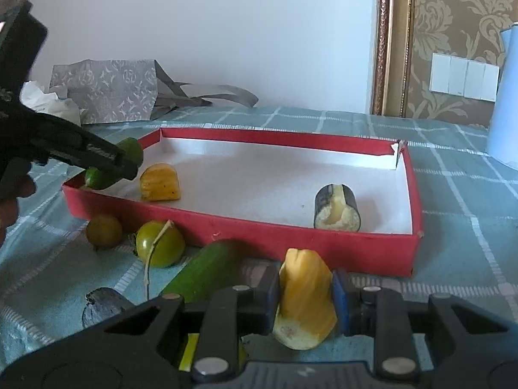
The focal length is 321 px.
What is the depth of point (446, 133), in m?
0.53
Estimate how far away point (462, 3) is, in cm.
55.7
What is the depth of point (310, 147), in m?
0.37
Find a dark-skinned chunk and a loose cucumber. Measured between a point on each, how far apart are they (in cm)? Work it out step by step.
Dark-skinned chunk: pixel (337, 207), depth ≈ 22.8 cm
Loose cucumber: pixel (208, 274), depth ≈ 16.9 cm
Gap in the image plane ≈ 8.5 cm
Depth gap = 22.8 − 16.9 = 5.9 cm
Distance = √(gap in the image plane² + depth gap²) = √(8.5² + 5.9²) = 10.3 cm
